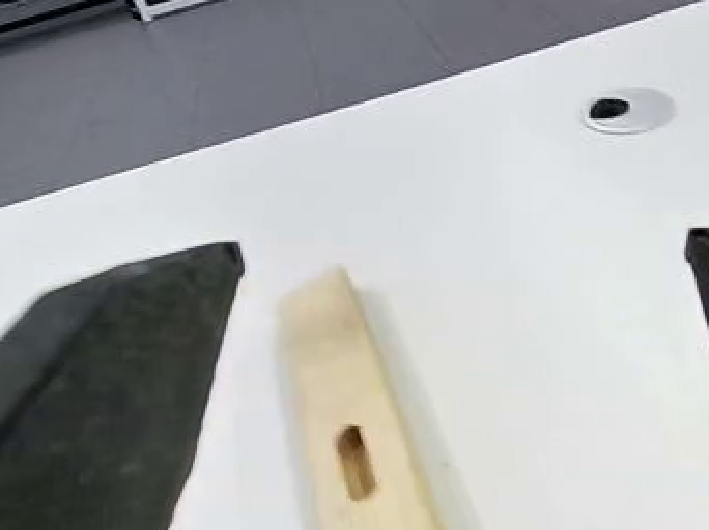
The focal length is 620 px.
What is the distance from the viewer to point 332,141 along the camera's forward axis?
1.535 feet

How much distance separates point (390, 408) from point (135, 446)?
0.624 feet

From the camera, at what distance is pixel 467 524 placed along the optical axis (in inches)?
9.07

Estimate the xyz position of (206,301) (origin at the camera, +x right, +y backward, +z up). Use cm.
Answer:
(-2.1, -9.3, -0.5)

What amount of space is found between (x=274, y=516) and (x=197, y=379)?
185 millimetres

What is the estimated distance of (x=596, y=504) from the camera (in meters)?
0.223

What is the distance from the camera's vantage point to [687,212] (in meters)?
0.325

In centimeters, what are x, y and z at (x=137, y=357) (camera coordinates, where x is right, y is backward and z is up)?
(-2.5, -7.5, -1.0)

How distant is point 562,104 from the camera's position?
43.0 centimetres

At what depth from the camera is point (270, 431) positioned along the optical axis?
0.940ft

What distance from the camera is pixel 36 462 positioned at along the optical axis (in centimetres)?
6.0

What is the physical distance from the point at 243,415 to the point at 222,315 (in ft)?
0.697

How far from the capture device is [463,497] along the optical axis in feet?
0.783

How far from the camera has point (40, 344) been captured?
0.065m

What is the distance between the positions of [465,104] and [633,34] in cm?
15.5

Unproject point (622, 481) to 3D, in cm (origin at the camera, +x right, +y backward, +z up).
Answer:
(9.8, -22.6, -7.9)
